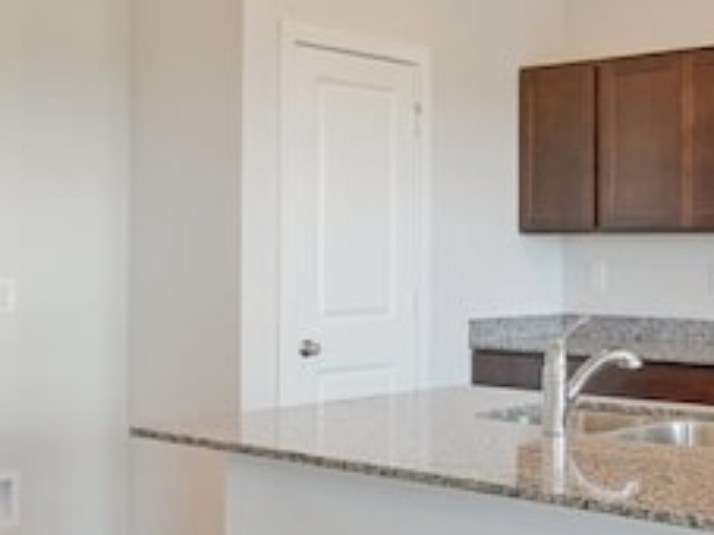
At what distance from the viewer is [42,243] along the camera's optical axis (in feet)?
15.2

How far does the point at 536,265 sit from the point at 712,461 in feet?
10.8

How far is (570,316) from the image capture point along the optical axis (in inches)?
217

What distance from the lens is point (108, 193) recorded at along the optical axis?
477 cm

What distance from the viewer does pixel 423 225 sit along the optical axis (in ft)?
16.2

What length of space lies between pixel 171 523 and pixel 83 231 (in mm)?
1086

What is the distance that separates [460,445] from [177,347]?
232 centimetres

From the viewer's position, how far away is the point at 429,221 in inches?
195

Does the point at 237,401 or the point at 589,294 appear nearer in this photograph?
the point at 237,401

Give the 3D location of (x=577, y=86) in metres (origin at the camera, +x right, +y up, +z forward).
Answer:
(0.90, 0.74, 5.08)

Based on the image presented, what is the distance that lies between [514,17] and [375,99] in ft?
3.02

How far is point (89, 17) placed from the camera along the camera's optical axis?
15.5 ft

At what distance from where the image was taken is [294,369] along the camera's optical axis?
4467 millimetres

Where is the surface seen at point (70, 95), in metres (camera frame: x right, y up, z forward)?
(-0.97, 0.59, 4.68)

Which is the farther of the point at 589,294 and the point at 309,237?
the point at 589,294

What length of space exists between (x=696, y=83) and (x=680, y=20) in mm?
555

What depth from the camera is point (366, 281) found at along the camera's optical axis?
473 centimetres

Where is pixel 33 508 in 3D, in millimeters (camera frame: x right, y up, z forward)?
(-1099, -842, 4600)

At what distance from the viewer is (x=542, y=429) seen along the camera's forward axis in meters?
2.53

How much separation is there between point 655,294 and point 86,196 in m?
2.26
